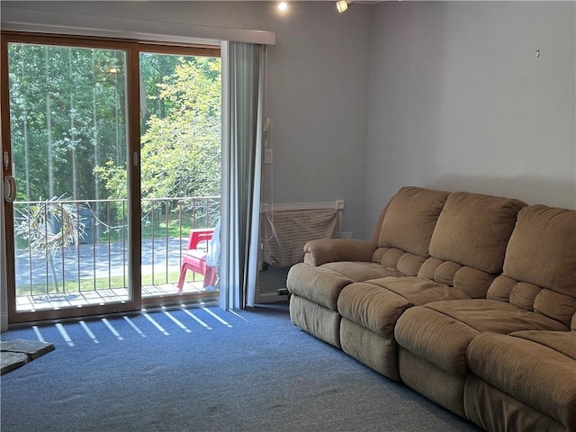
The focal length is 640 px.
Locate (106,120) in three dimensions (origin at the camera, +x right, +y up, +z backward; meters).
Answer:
(-1.29, 0.68, -4.54)

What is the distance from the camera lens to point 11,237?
4301 mm

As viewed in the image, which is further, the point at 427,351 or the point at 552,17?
the point at 552,17

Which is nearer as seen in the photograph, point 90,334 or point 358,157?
point 90,334

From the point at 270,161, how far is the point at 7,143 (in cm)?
189

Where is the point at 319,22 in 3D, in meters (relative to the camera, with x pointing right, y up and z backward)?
(0.25, 1.53, -5.06)

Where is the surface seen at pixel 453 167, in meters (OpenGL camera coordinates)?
(1.16, 0.34, -4.49)

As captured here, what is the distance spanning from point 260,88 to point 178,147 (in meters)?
0.77

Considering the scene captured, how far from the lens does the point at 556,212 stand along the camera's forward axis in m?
3.34

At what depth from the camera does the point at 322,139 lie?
17.1ft

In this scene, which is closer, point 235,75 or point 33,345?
point 33,345

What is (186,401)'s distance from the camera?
10.6ft

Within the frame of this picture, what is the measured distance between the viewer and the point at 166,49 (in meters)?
4.73

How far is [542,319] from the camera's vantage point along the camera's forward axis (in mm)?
3141

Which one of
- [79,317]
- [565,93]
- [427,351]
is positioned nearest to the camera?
[427,351]

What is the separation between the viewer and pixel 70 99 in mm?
4434

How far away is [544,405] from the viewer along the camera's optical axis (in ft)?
8.08

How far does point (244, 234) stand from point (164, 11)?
5.64ft

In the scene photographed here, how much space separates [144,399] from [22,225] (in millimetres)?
1815

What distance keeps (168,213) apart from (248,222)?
0.67m

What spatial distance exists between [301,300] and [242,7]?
2.21 metres

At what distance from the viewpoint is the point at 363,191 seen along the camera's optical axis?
5434mm

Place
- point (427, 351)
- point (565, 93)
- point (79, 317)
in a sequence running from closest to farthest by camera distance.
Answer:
point (427, 351) < point (565, 93) < point (79, 317)
